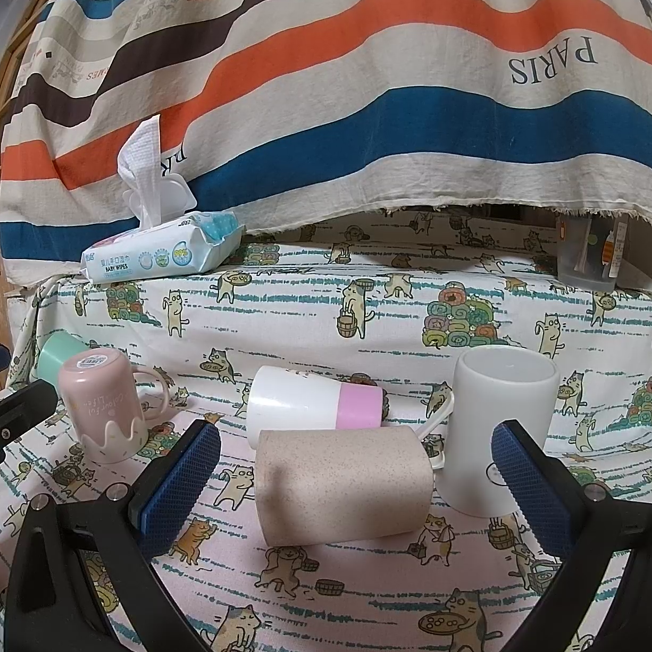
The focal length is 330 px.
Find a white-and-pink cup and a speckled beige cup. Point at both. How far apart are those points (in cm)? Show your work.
White-and-pink cup: pixel (315, 402), depth ≈ 24.9 cm
Speckled beige cup: pixel (344, 487), depth ≈ 16.3 cm
Gap in the image plane ≈ 3.8 cm
Depth gap = 24.9 - 16.3 = 8.6 cm
Total distance = sqrt(gap in the image plane^2 + depth gap^2) = sqrt(3.8^2 + 8.6^2) = 9.4 cm
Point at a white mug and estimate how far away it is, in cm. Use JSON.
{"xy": [492, 402], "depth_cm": 18.0}
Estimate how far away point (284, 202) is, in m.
0.359
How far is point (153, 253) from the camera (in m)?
0.303
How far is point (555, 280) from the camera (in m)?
0.315
